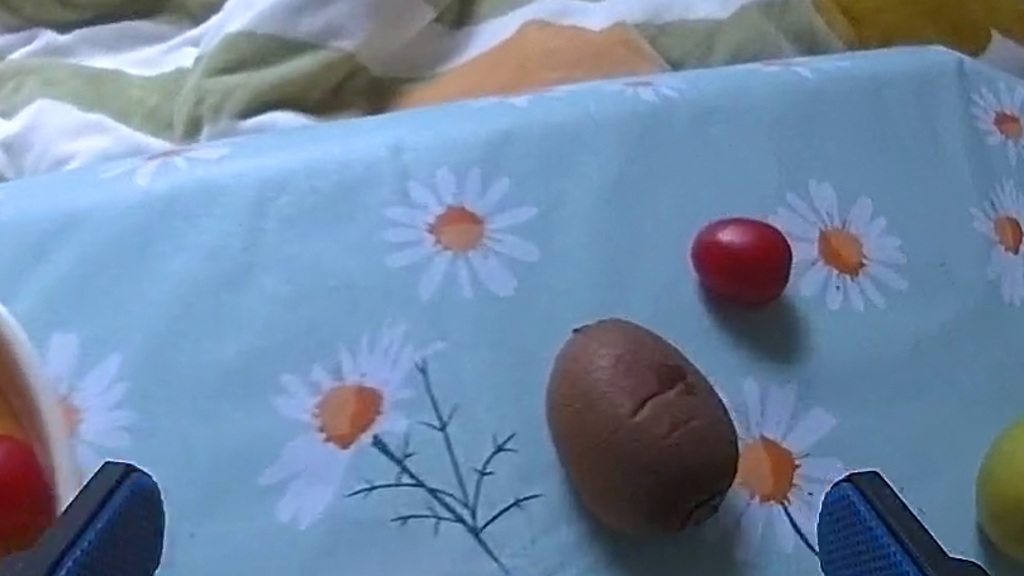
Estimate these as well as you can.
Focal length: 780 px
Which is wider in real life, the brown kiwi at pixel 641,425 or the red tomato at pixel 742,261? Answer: The brown kiwi.
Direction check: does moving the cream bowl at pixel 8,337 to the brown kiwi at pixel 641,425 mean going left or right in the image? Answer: Right.
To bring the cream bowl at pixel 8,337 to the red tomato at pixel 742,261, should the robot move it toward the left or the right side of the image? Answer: Right.
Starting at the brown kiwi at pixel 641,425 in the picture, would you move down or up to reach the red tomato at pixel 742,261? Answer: Up.
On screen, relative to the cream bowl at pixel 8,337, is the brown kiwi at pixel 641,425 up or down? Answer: Down.
